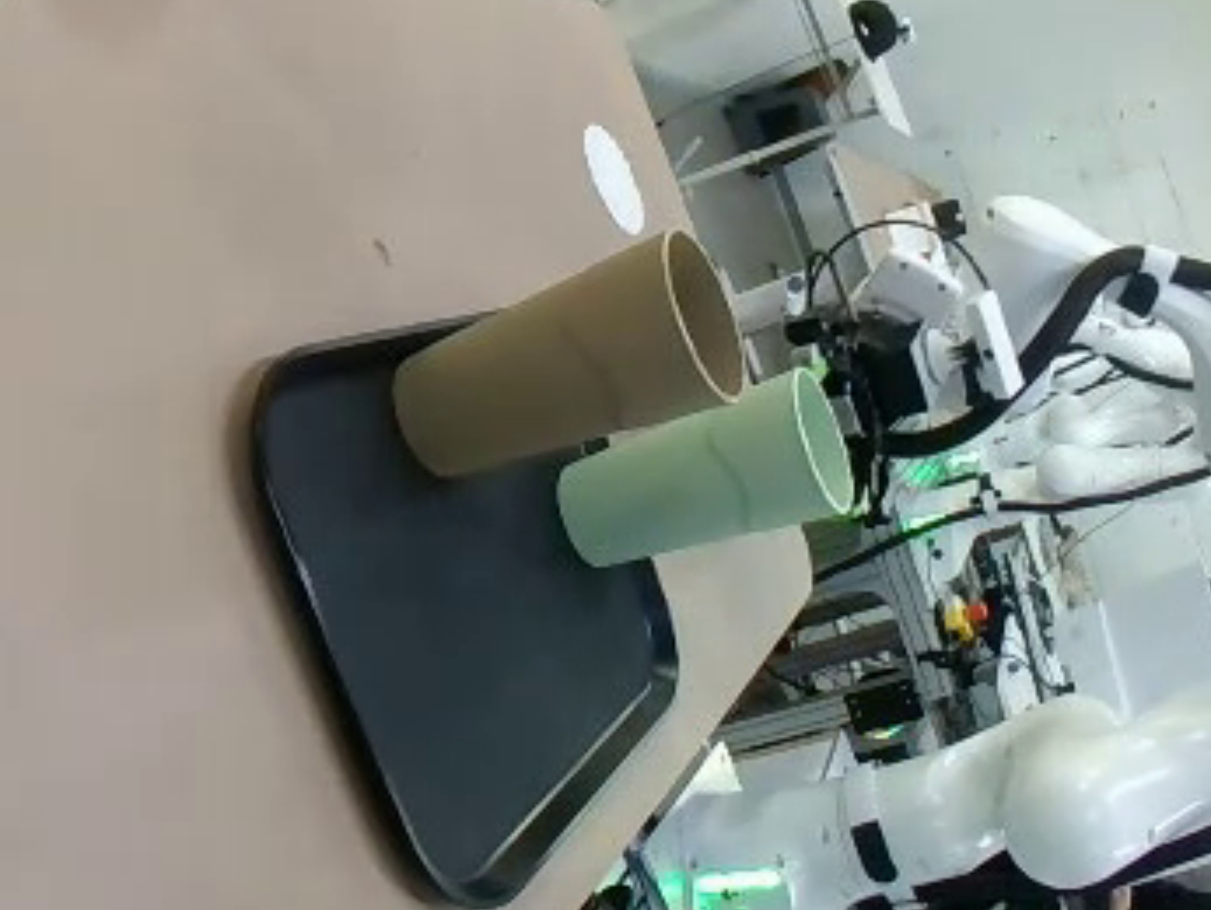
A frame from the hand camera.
how wide the tan cup at (621,348) is? (Unit: centimetres) A rough figure will do. Answer in JSON.
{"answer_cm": 7}

Estimate depth: the black tray at (505,670). (Unit: centimetres) A rough figure will do. Answer in JSON.
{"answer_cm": 64}

What is the longest measurement of the tan cup at (621,348)? (Unit: centimetres) A rough figure will do. Answer in JSON.
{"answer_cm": 17}

